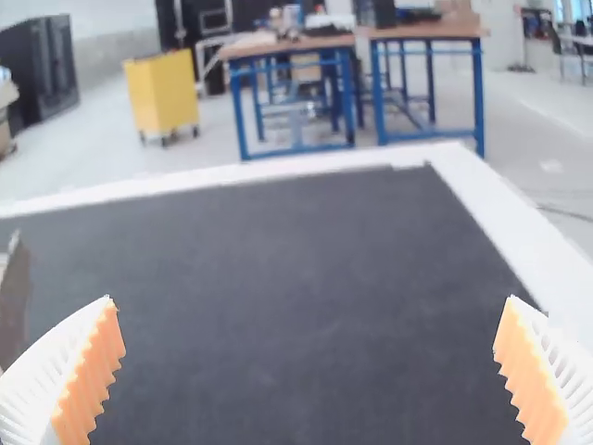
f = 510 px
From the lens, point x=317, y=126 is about 424 cm away.
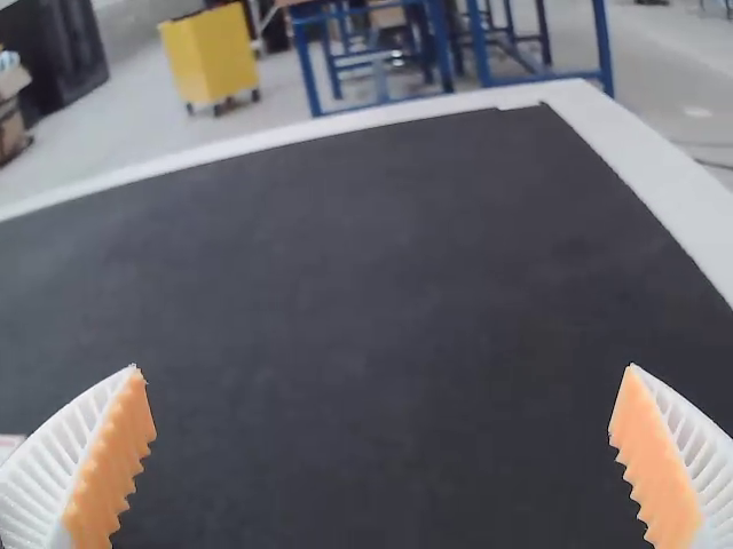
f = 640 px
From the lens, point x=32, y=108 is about 560 cm away.
